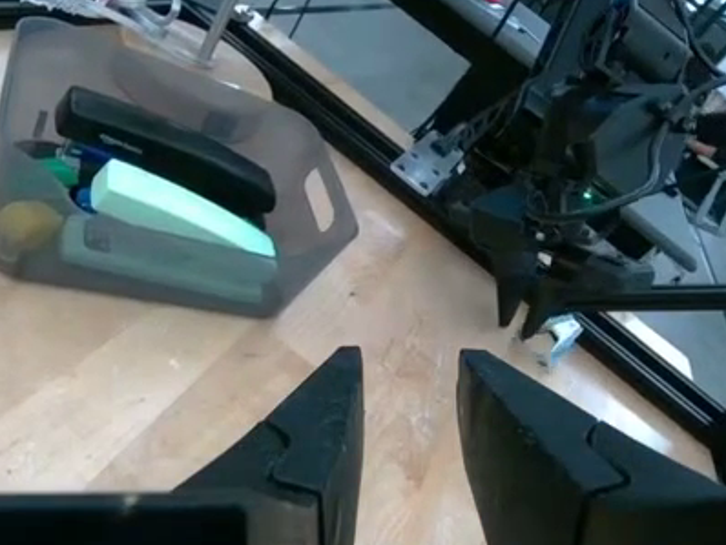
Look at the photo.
How far apart sideways are the gripper tips and the grey stapler bin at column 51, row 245, and in what direction? Tell me briefly. Answer: Around 163 millimetres to the left.
The grey stapler bin: still ahead of the fingertips after they advance 100 millimetres in the direction they face? Answer: yes
